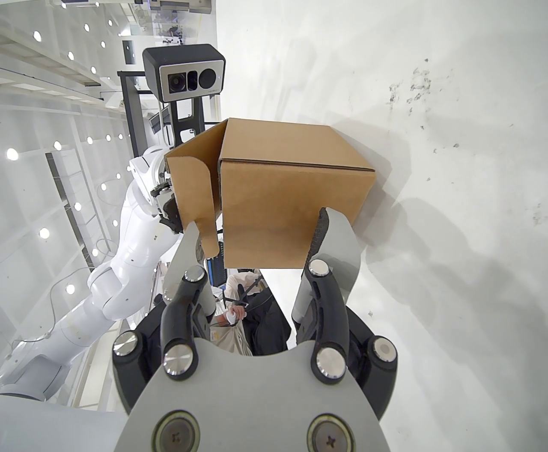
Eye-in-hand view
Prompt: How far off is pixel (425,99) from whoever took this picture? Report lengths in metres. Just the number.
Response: 0.089

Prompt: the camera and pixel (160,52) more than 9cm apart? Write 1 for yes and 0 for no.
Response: 1

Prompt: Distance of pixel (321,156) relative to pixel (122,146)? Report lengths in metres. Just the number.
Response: 6.800

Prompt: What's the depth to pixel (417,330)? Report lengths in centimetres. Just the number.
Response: 10.6

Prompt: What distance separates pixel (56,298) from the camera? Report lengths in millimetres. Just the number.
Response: 3581

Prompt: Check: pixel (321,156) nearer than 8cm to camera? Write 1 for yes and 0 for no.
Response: 0

